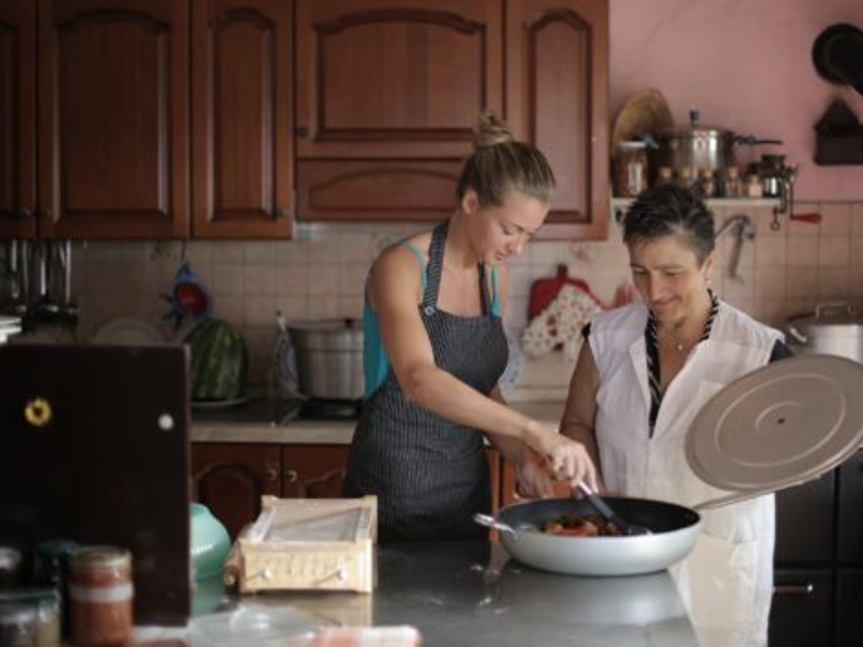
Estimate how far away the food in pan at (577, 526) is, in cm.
218.8
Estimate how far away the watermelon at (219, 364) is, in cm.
416.8
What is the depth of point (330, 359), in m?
4.016
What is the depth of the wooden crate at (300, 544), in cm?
196.9
